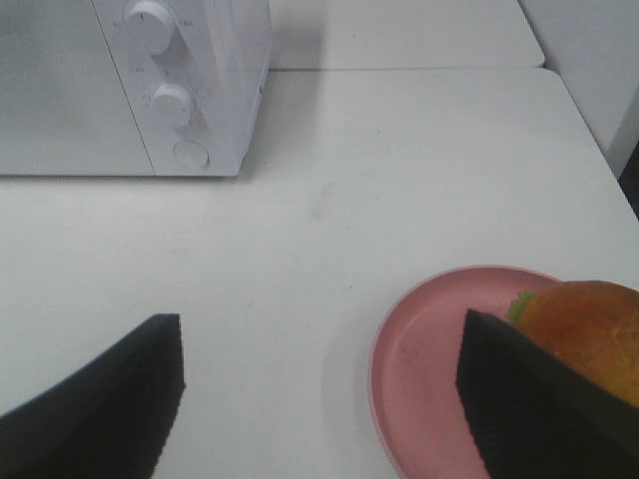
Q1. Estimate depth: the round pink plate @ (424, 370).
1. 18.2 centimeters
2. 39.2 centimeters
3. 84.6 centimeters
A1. 2

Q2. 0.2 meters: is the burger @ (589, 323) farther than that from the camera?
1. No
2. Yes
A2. 2

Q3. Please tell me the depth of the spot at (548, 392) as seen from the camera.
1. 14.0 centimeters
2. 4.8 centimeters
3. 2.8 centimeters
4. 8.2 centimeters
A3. 4

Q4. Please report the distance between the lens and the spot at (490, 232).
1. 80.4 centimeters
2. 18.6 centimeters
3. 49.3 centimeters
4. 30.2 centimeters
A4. 3

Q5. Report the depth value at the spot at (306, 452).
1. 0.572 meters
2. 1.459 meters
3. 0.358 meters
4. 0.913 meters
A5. 3

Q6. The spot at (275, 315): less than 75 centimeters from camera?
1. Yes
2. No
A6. 1

